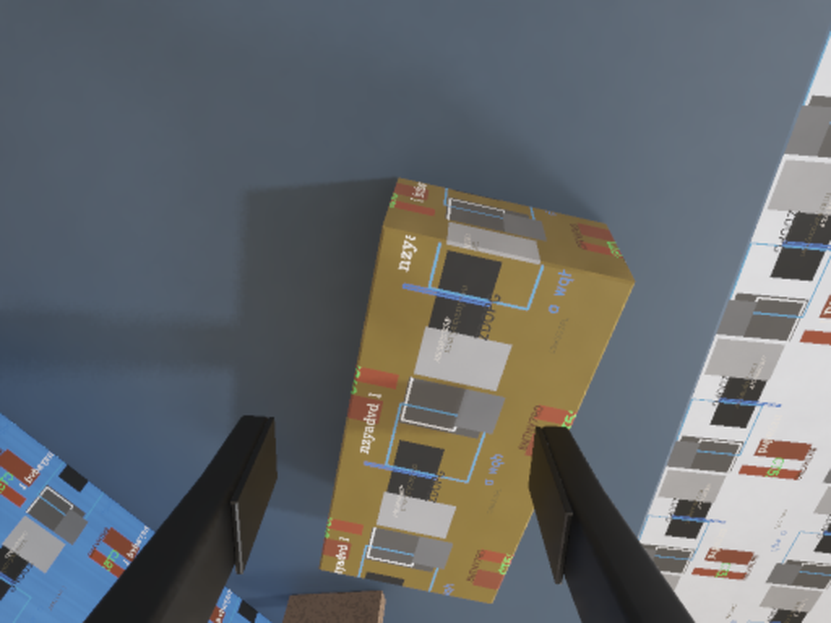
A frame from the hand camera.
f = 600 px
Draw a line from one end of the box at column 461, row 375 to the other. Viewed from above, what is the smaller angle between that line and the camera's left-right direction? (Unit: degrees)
Approx. 79°
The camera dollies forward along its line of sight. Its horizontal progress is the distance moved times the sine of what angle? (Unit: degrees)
Approx. 31°
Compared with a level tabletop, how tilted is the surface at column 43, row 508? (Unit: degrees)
Approx. 90°
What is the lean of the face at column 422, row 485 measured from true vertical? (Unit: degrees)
Approx. 90°
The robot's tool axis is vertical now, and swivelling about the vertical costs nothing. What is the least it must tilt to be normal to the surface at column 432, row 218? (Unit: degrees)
Approx. 90°
